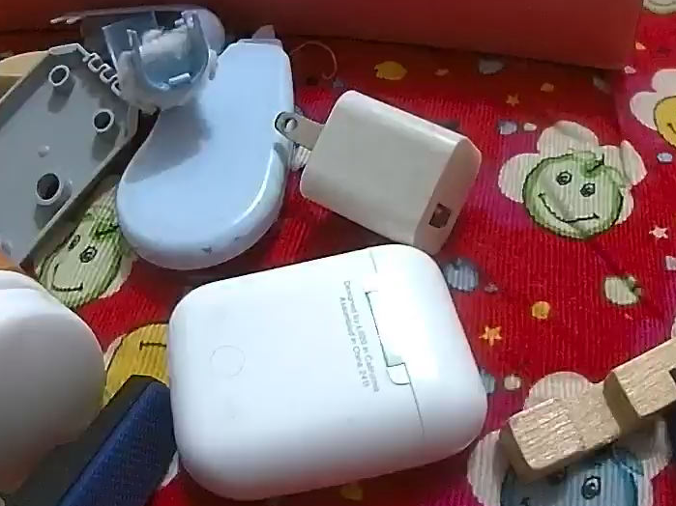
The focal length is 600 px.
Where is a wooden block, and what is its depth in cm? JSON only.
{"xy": [662, 375], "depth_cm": 10.2}
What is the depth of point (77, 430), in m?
0.09
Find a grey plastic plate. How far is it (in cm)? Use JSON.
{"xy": [37, 158], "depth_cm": 13.8}
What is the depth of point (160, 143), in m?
0.14
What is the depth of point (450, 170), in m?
0.12
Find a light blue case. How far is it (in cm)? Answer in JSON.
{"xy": [211, 180], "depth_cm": 12.9}
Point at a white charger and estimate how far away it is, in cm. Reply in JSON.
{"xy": [392, 165], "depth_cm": 11.8}
